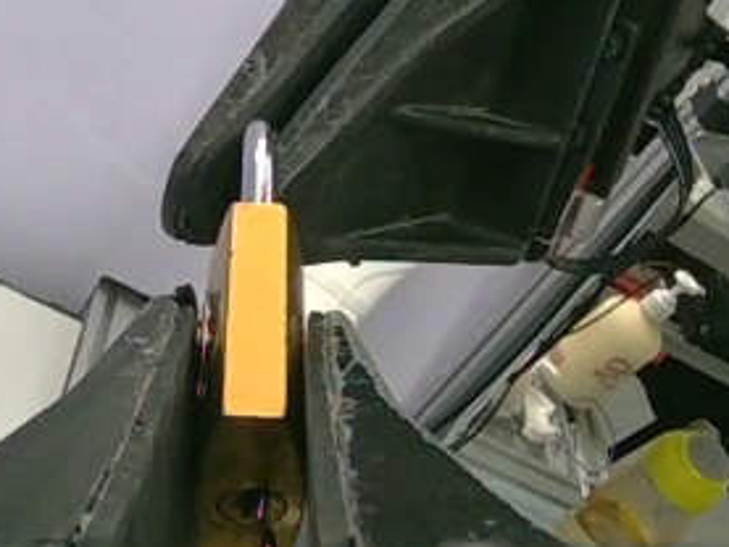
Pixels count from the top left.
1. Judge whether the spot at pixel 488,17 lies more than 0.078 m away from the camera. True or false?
true
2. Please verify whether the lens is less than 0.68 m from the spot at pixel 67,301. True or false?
false
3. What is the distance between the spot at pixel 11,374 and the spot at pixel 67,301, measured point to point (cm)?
roughly 14.3 cm
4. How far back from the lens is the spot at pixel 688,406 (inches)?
About 60.9 in.
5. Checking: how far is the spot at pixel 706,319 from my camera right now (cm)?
Around 151.3 cm.
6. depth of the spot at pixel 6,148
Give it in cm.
Estimated at 85.3 cm.
